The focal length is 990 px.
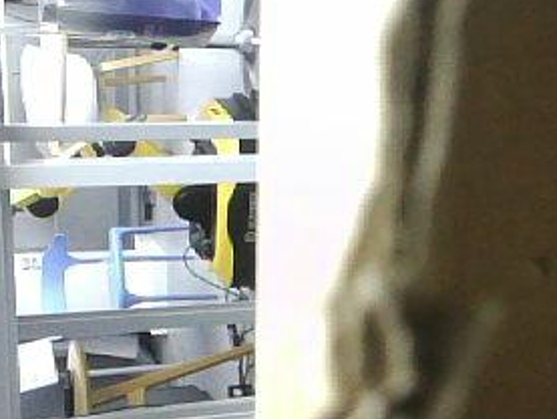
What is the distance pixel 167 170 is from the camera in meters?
1.957

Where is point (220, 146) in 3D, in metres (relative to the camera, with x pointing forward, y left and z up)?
(3.507, 0.206, 0.223)

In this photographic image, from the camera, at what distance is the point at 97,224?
518.8 centimetres

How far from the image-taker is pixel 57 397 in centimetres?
359.1

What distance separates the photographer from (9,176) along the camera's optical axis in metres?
1.887

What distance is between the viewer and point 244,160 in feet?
6.612

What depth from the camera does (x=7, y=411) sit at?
1955 millimetres

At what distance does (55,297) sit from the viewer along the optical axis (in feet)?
15.366

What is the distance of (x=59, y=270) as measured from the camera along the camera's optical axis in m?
4.775

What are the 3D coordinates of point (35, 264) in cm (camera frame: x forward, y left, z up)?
(483.6, 118.7, -27.1)

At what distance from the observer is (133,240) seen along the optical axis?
482.7 cm
